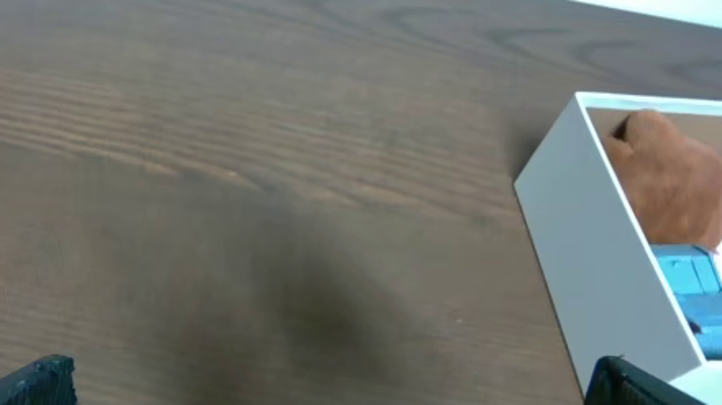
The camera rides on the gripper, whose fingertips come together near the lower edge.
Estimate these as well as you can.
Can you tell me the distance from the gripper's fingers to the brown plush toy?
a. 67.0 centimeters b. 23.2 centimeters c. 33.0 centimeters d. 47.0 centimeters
c
